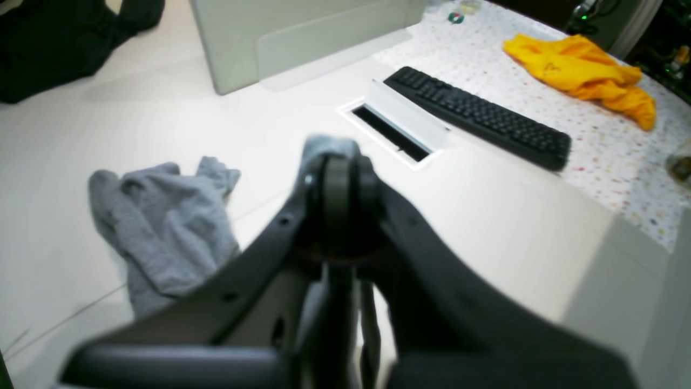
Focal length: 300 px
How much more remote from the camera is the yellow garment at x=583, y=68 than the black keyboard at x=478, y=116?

Approximately 107 mm.

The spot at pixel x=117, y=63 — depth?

Approximately 673 mm.

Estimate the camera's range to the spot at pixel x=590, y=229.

Approximately 520 mm.

